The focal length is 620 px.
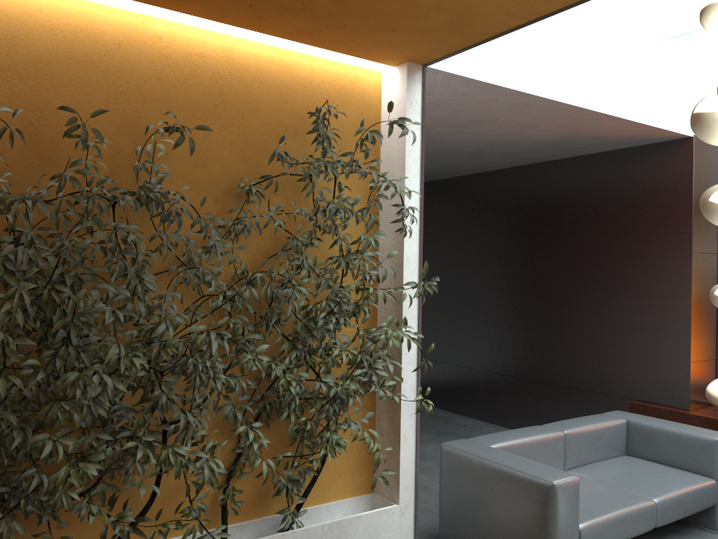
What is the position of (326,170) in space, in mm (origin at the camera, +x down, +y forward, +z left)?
(-511, 3226, 169)

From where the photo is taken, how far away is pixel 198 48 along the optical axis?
320 cm

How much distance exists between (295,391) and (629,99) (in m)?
3.58

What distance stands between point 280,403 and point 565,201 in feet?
14.2

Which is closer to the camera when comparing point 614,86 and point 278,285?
point 278,285

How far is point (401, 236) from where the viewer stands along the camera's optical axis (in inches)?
144

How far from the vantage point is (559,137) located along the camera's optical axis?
18.4 ft

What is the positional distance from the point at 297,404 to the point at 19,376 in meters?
1.29

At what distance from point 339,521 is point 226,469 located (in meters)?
0.69

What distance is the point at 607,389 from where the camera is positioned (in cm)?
608

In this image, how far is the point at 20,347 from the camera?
99.1 inches

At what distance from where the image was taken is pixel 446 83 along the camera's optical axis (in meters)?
4.05

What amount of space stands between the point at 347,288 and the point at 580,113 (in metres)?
2.55

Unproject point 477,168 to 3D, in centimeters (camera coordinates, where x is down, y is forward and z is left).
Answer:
(-118, 730, -139)

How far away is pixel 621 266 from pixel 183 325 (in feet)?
14.6

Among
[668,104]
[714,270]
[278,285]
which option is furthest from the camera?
[714,270]

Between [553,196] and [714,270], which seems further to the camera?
[553,196]

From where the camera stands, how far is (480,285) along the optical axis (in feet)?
24.7

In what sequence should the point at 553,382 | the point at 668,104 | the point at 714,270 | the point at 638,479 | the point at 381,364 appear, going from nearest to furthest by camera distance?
the point at 381,364 → the point at 638,479 → the point at 668,104 → the point at 714,270 → the point at 553,382

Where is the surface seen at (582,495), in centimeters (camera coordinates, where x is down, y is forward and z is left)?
(141, 387, -139)

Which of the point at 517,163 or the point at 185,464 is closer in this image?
the point at 185,464

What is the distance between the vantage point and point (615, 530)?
11.8 ft

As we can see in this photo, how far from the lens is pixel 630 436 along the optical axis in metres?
4.81
